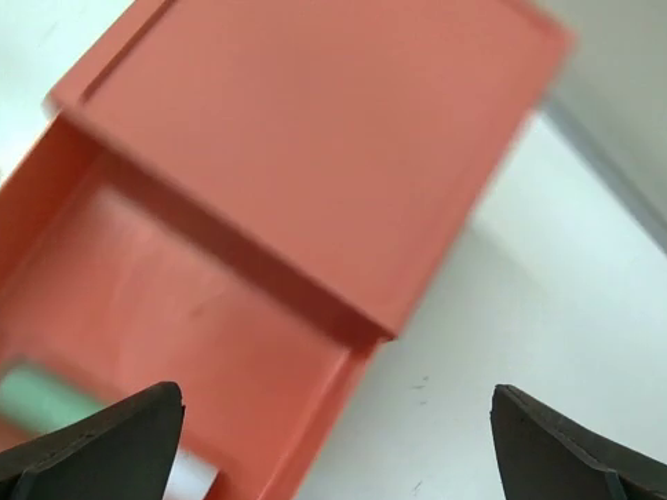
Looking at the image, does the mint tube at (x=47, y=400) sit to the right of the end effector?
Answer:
no
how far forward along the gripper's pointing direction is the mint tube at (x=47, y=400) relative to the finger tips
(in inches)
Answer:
2.3 in
